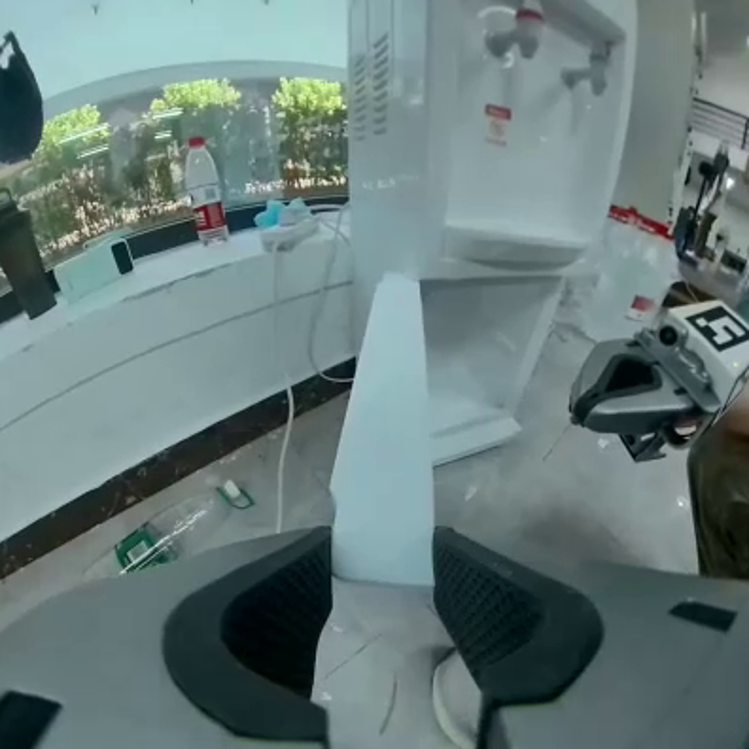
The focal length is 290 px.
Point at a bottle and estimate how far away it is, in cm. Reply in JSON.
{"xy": [203, 191], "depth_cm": 44.6}
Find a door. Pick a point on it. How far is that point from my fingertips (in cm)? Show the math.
Where the fingertips would meet: at (395, 526), depth ~ 11.0 cm
Door: at (384, 426), depth ~ 12.7 cm
Ahead = object depth - fingertip depth = 12.7 - 11.0 = 1.7 cm
Right of the fingertips ~ -0.4 cm
Down from the fingertips ~ -3.9 cm
Straight-line distance = sqrt(ahead**2 + right**2 + down**2) = sqrt(1.7**2 + (-0.4)**2 + (-3.9)**2) = 4.3 cm
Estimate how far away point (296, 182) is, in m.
0.673
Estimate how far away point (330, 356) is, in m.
0.653
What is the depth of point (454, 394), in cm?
64.0
